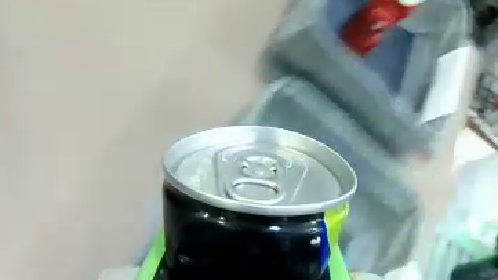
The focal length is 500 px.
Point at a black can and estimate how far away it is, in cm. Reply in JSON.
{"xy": [249, 192], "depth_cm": 13.2}
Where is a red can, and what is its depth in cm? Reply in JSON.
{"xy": [393, 3], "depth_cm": 57.5}
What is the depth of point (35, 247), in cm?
42.8
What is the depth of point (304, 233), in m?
0.122
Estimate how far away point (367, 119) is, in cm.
56.2
